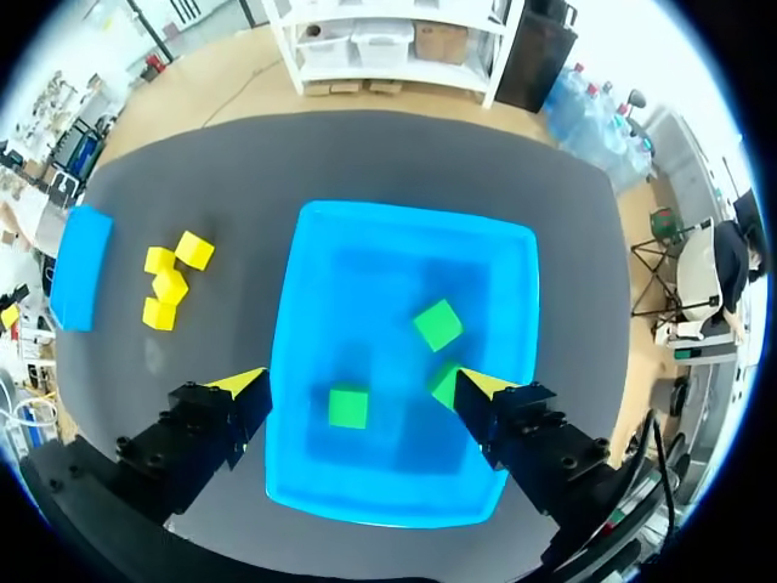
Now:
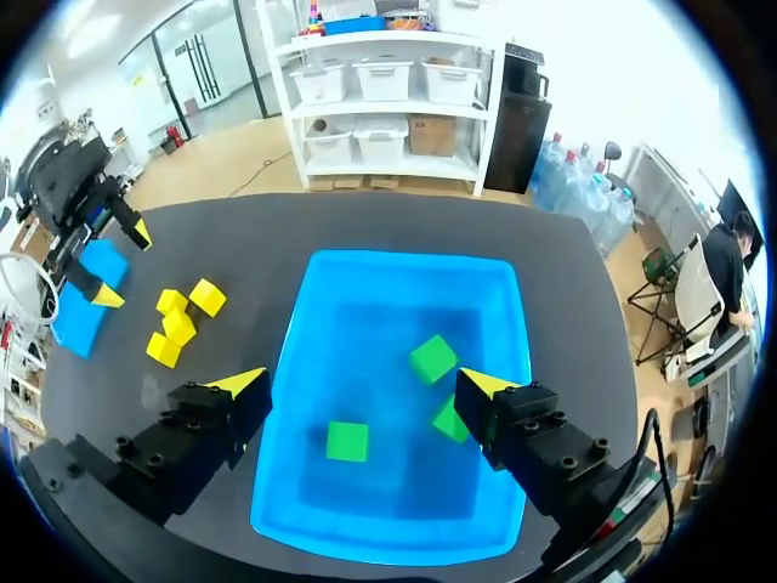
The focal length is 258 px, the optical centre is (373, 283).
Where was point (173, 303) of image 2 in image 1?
[160, 262]
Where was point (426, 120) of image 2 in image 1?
[434, 27]
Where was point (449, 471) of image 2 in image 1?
[443, 432]
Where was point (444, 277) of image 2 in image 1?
[457, 240]
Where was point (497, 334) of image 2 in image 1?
[505, 306]
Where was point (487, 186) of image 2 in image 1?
[498, 99]
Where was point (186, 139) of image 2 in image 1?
[167, 62]
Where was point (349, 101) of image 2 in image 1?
[346, 6]
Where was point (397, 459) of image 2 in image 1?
[396, 419]
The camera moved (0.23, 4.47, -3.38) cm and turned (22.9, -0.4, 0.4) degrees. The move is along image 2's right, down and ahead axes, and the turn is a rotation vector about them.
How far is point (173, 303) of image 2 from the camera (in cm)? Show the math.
Match in image 1: (160, 262)
Lens distortion: too large to triangulate
Estimated depth ≈ 25.3 cm
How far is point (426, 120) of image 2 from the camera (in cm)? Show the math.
Match in image 1: (434, 27)
Lens distortion: too large to triangulate
Estimated depth ≈ 123.1 cm
